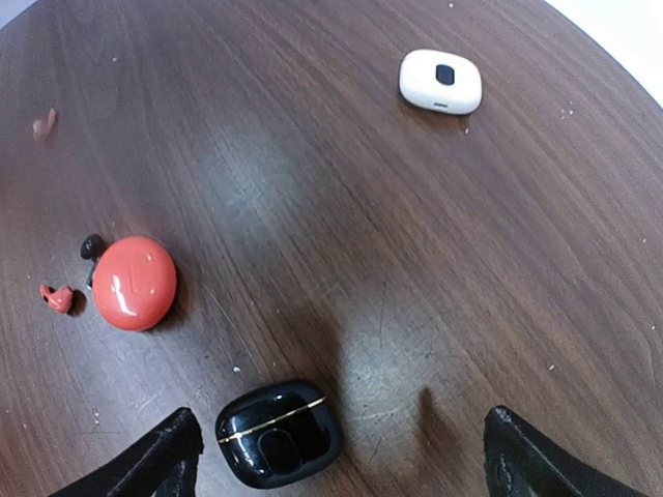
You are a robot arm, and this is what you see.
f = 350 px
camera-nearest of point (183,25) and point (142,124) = Point (142,124)
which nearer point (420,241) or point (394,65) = Point (420,241)
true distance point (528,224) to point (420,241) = 7.0 centimeters
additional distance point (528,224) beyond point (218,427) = 5.1 centimeters
